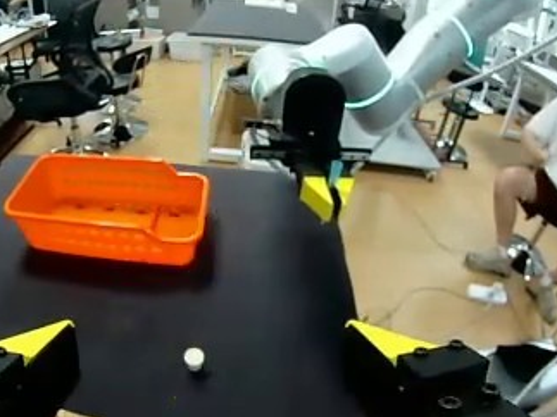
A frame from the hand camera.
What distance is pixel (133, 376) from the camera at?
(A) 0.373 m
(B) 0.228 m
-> (A)
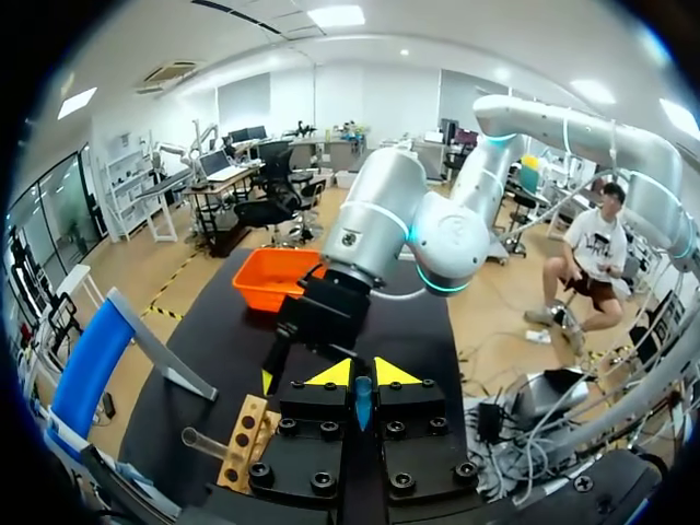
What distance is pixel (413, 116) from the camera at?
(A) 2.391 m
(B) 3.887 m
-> (B)
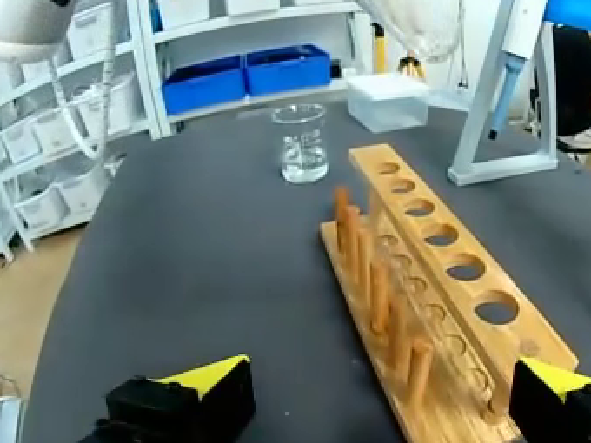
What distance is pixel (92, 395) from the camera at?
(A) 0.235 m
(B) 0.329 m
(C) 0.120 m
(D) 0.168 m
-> (A)
